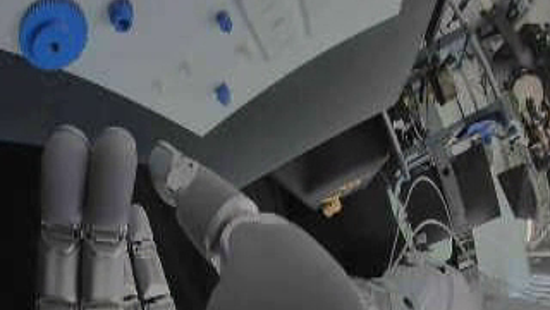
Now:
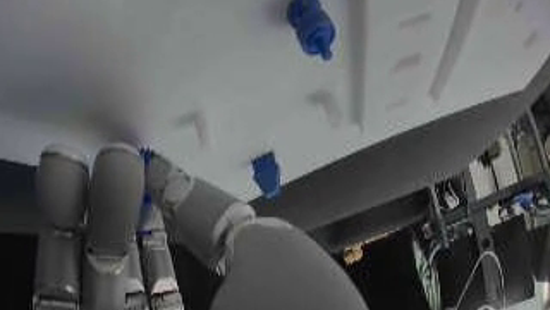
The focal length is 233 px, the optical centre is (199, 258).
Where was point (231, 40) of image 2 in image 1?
[197, 32]
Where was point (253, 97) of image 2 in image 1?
[209, 53]
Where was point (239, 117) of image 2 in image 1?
[204, 64]
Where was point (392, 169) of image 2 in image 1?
[321, 96]
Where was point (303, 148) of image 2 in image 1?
[243, 80]
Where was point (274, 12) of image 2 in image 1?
[211, 20]
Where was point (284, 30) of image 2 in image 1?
[216, 25]
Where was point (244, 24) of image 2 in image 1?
[201, 26]
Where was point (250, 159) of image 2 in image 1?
[213, 89]
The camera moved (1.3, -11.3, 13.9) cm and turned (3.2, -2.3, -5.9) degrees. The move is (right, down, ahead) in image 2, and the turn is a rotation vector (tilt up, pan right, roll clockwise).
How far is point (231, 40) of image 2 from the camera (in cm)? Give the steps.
Same point in image 1: (197, 32)
Lens distortion: too large to triangulate
Depth ~ 7.5 cm
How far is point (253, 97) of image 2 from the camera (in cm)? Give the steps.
Same point in image 1: (209, 53)
Lens distortion: too large to triangulate
Depth ~ 10.7 cm
